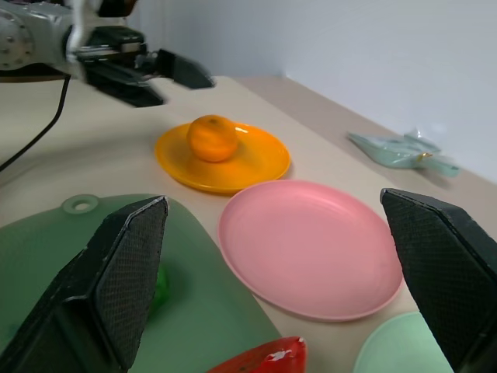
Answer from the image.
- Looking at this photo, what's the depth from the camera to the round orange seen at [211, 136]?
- roughly 17.2 in
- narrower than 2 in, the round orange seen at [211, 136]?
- no
